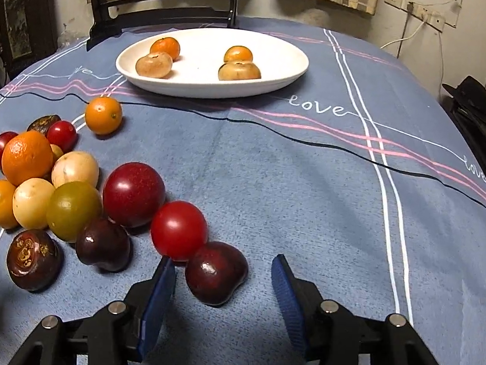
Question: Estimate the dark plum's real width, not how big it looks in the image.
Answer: From the image, the width of the dark plum is estimated at 0.027 meters.

